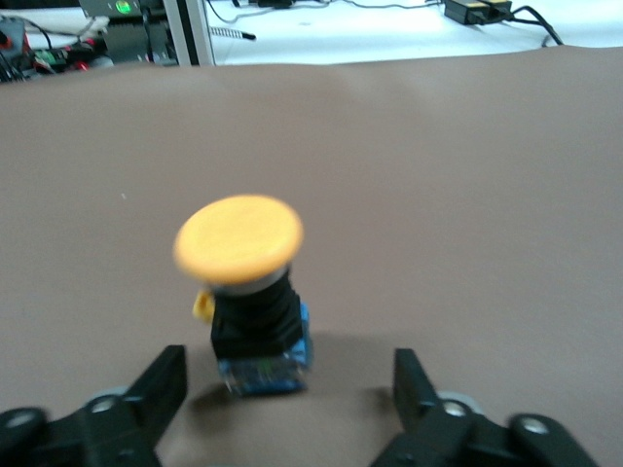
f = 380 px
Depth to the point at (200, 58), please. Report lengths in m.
The point at (200, 58) sits about 0.503 m away.
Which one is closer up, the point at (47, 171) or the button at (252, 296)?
The button at (252, 296) is closer to the camera.
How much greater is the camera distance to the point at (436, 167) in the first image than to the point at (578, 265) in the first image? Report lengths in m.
The point at (436, 167) in the first image is 0.081 m farther back.
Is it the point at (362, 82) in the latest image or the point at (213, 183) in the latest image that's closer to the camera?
The point at (213, 183) in the latest image is closest.
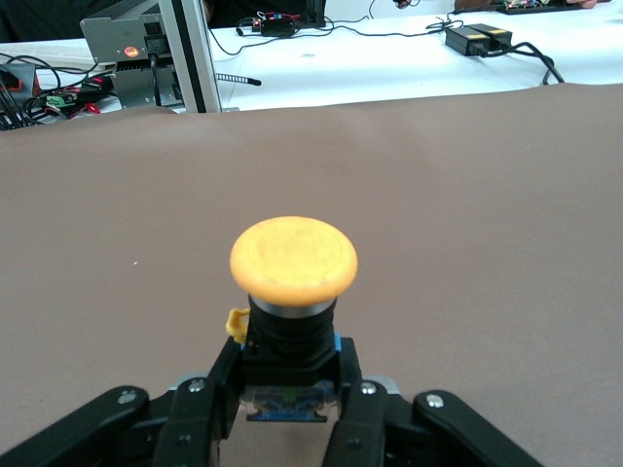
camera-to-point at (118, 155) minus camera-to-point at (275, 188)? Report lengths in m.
The point at (118, 155) is 0.068 m farther back.
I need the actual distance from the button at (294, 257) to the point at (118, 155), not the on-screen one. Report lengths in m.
0.379 m
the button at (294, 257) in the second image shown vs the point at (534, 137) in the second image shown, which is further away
I'd go with the point at (534, 137) in the second image shown.
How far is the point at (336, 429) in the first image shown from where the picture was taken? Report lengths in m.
The camera is 0.140 m from the point at (336, 429) in the first image shown.
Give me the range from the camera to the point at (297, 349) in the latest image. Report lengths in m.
The point at (297, 349) in the latest image sits about 0.120 m away.
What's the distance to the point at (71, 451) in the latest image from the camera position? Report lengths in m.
Roughly 0.091 m from the viewpoint.
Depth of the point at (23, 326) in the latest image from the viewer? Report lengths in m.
Estimated at 0.233 m.
